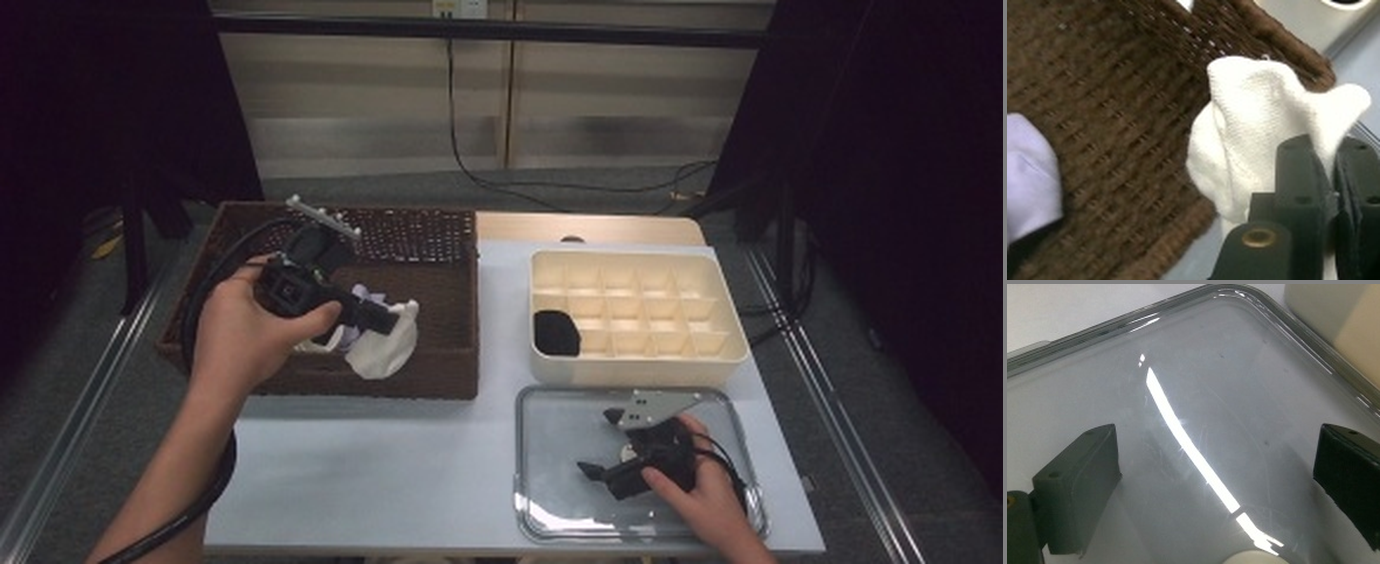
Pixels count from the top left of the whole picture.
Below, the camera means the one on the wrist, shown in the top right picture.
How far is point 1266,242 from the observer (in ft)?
0.23

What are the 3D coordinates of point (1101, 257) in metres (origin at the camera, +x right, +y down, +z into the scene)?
(-0.055, 0.073, 0.277)

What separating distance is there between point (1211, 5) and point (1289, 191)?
171 mm

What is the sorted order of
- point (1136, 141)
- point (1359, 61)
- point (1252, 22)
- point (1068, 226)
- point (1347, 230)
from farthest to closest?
point (1359, 61)
point (1136, 141)
point (1068, 226)
point (1252, 22)
point (1347, 230)

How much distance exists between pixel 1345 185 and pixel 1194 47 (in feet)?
0.71

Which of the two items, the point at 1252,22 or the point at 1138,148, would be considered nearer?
the point at 1252,22

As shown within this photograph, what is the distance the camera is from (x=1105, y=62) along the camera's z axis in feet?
1.06

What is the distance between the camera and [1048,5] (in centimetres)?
33.5

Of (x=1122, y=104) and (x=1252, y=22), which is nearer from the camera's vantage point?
(x=1252, y=22)

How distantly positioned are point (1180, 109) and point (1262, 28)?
0.379 feet

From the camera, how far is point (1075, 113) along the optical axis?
30.9 centimetres

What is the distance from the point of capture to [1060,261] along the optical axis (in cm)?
27.5

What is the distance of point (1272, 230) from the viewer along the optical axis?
0.07m

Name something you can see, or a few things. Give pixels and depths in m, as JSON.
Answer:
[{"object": "white sock", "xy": [1258, 132], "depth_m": 0.128}]

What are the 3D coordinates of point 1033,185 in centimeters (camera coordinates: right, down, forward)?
(-9.1, 2.7, 26.9)

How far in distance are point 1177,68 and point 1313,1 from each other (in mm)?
111

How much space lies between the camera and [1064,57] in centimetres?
32.2

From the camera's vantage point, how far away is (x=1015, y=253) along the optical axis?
27.5cm
